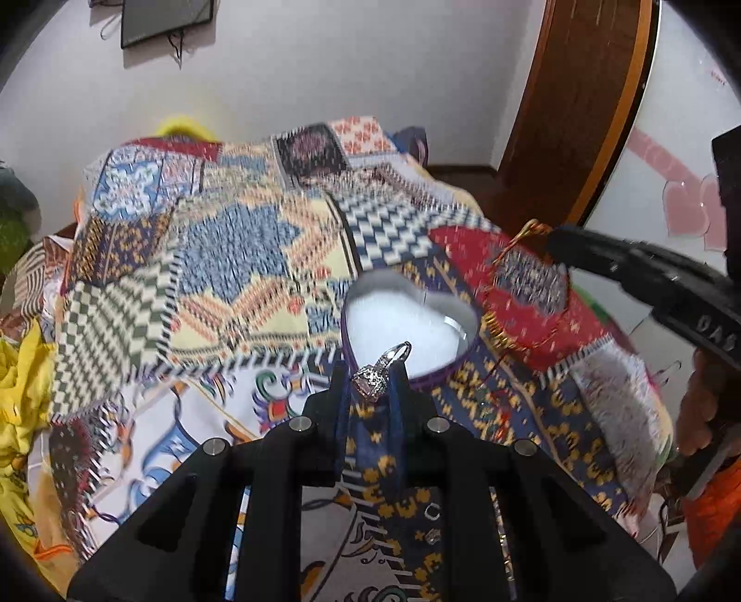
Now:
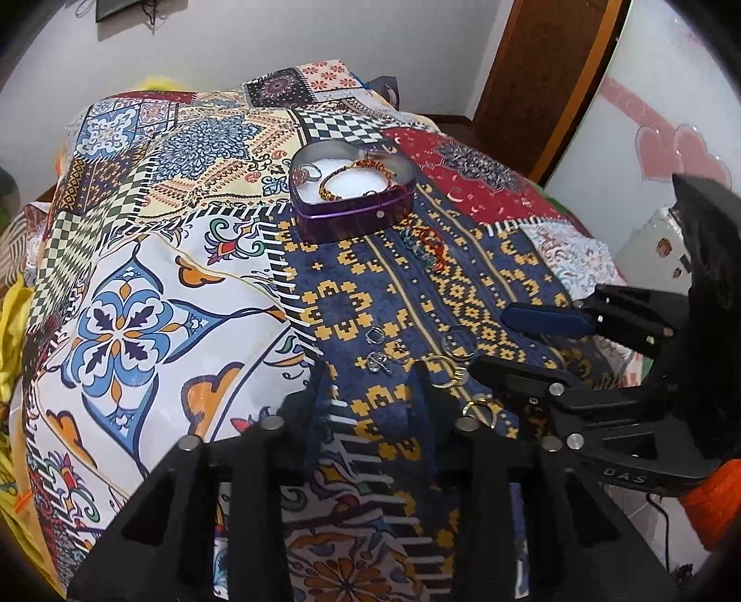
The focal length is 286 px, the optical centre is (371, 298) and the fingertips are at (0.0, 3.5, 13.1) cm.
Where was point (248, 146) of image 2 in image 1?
[287, 257]
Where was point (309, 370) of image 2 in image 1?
[380, 551]
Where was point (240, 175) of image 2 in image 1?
[281, 304]
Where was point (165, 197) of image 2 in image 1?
[197, 321]
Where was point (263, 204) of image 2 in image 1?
[310, 349]
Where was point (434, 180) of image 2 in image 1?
[488, 310]
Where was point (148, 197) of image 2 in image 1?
[178, 317]
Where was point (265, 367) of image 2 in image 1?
[343, 560]
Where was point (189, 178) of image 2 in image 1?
[222, 299]
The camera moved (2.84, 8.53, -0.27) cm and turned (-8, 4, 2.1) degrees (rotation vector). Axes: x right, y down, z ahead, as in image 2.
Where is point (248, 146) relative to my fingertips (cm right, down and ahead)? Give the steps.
In image 1: (287, 257)
Lens distortion: too large to triangulate
Depth by eye ≈ 24.0 cm
Right of the camera ≈ -12.5 cm
Down from the camera ≈ -15.5 cm
Offset = (right, down, depth) − fingertips = (-12.5, -15.5, 24.0) − (0.0, 3.5, 13.1) = (-12.5, -19.0, 10.9) cm
Between the fingers? no
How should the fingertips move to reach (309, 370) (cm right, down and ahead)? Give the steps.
In image 1: (380, 551)
Lens distortion: too large to triangulate
Depth by eye ≈ 12.1 cm
Right of the camera ≈ -2.8 cm
Down from the camera ≈ 3.2 cm
Offset = (right, down, depth) − fingertips = (-2.8, 3.2, 12.1) − (0.0, 3.5, 13.1) = (-2.8, -0.3, -1.0) cm
Between the fingers? maybe
